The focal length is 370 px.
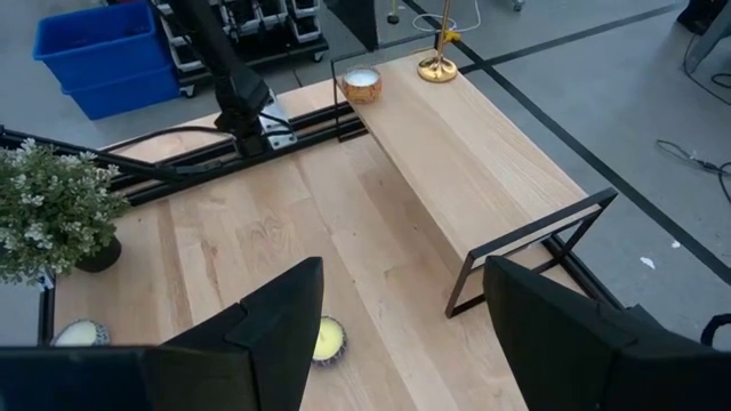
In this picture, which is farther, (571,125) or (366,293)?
(571,125)

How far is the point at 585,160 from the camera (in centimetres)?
185.9

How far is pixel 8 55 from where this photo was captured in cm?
247.4

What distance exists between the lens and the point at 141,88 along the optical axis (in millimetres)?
2034

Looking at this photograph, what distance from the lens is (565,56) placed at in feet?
7.93

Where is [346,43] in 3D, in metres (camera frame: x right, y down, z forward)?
(-0.138, -1.099, 2.461)

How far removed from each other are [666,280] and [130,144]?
187.3cm

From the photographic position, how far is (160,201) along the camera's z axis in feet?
2.18

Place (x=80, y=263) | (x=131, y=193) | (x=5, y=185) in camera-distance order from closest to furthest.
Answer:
(x=5, y=185)
(x=80, y=263)
(x=131, y=193)

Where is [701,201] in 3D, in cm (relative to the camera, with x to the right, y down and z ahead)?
(154.3, -3.0, 168.2)

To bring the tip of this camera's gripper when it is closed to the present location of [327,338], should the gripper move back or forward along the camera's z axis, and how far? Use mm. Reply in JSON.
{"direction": "forward", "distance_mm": 374}

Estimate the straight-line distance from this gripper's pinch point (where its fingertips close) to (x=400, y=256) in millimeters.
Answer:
484

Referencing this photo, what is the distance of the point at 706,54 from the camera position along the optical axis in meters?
2.18

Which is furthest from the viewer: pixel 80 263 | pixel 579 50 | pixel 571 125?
pixel 579 50

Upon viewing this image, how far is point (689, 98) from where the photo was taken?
6.977ft

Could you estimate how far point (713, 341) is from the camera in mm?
1281

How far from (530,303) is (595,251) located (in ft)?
5.72

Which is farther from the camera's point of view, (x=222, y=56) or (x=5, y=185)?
(x=222, y=56)

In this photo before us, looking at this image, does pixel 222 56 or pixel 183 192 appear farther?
pixel 183 192

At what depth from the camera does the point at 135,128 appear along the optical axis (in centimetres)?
200.2

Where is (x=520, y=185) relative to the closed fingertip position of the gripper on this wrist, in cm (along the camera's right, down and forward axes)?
(18.8, -4.8, 36.8)

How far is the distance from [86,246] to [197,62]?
1.94 metres

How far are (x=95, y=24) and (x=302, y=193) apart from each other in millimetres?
2194

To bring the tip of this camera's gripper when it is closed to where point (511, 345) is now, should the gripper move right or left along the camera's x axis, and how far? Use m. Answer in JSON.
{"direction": "right", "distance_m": 0.024}

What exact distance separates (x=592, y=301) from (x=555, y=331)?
11 millimetres

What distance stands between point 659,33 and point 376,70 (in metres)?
3.00

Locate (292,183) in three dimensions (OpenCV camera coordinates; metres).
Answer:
(-0.138, -0.046, 0.683)
